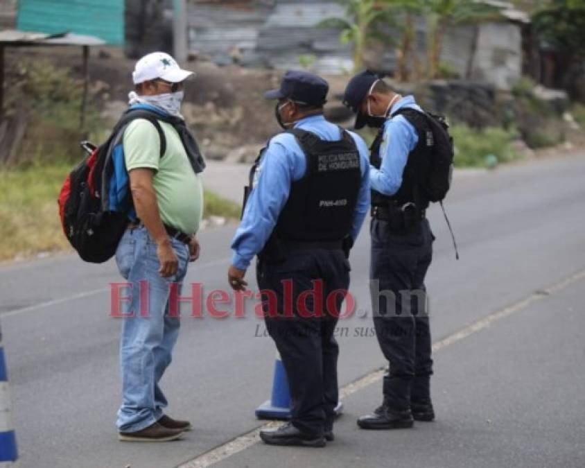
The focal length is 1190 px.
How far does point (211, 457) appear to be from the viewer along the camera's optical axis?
5.78 metres

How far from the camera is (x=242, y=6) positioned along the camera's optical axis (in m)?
32.4

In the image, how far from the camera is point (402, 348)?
627cm

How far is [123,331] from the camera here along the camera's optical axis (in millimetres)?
5992

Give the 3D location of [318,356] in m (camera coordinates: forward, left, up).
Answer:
(5.86, -0.13, -0.60)

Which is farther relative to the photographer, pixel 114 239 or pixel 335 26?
pixel 335 26

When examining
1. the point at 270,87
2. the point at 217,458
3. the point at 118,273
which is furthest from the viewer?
the point at 270,87

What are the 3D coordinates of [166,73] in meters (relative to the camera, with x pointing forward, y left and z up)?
(5.88, 0.63, 0.79)

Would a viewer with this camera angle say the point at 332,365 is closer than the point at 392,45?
Yes

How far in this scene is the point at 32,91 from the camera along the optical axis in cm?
2133

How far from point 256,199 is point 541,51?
3676 cm

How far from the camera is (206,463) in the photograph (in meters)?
5.66

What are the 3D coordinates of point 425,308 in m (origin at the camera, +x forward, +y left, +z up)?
(6.48, -0.72, -0.41)

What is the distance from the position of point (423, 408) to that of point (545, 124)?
2848 cm

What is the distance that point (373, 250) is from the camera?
6375 millimetres

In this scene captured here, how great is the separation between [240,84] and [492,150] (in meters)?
6.07

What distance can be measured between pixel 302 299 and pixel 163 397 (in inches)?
38.9

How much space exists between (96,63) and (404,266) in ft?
66.2

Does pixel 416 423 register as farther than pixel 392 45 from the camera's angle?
No

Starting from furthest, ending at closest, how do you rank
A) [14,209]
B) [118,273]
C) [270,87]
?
1. [270,87]
2. [14,209]
3. [118,273]

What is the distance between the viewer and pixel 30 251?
13883 millimetres

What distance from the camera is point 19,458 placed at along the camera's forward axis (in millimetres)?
5828

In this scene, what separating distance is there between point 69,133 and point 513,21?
1997 centimetres
